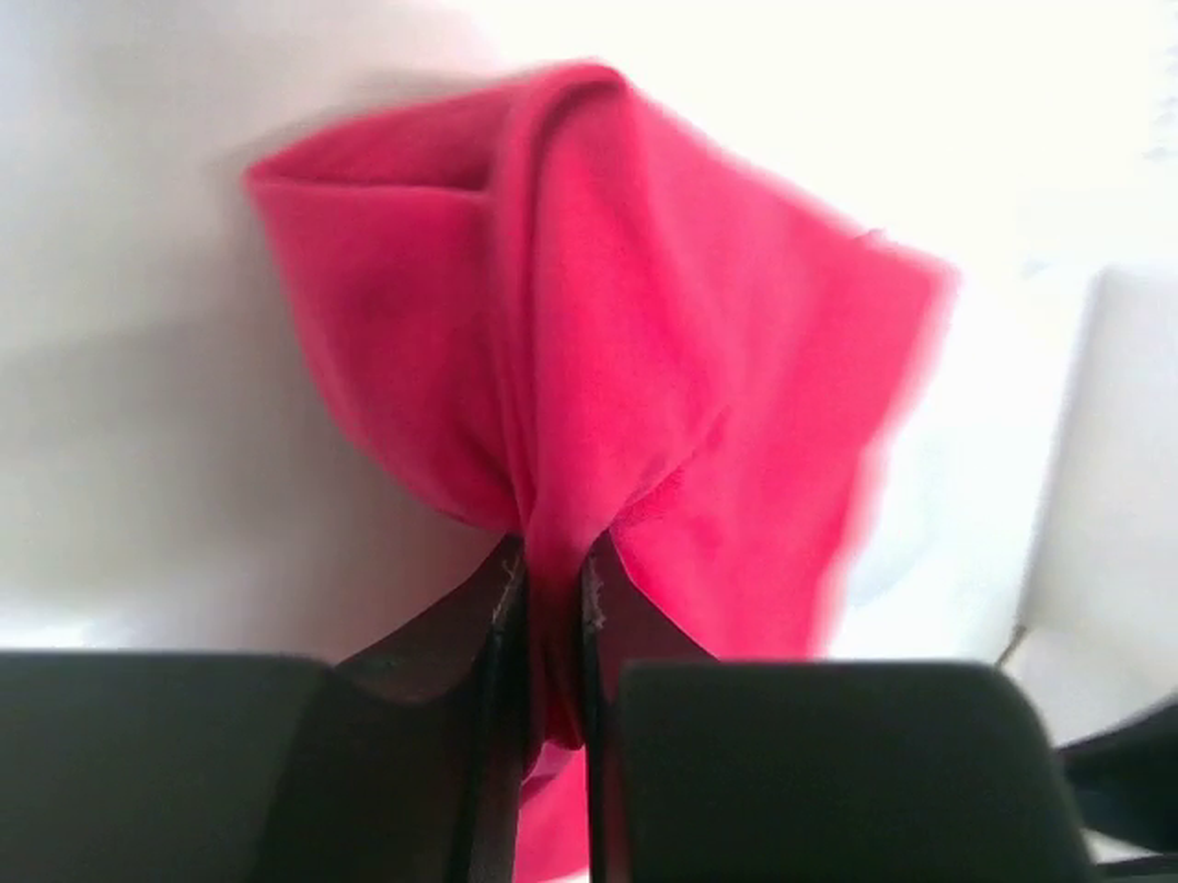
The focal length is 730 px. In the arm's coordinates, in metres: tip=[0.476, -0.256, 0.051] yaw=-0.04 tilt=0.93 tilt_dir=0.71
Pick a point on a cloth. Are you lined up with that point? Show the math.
Cloth: pixel (626, 352)
Where the gripper would land if lowered vertically: (453, 482)
Error right in the picture ≈ 0.016 m
Error up in the picture ≈ 0.036 m
Picture right, in the arm's axes = (cos(yaw), sin(yaw)) = (cos(-0.04), sin(-0.04)) = (0.999, -0.040)
Picture up, in the arm's axes = (-sin(yaw), cos(yaw)) = (0.040, 0.999)
Move = error right · picture right + error up · picture up = 0.016 · (0.999, -0.040) + 0.036 · (0.040, 0.999) = (0.017, 0.035) m
Goal = tip + move = (0.476, -0.256) + (0.017, 0.035) = (0.493, -0.221) m
Length of the move = √(0.017² + 0.035²) = 0.039 m
Lined up (within 0.02 m)? 0.039 ≥ 0.02, so no
